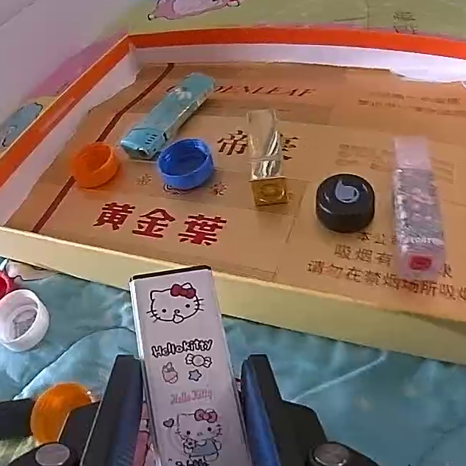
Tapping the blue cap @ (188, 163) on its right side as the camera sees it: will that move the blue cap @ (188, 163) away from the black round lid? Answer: yes
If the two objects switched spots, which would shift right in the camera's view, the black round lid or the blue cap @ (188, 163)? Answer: the blue cap
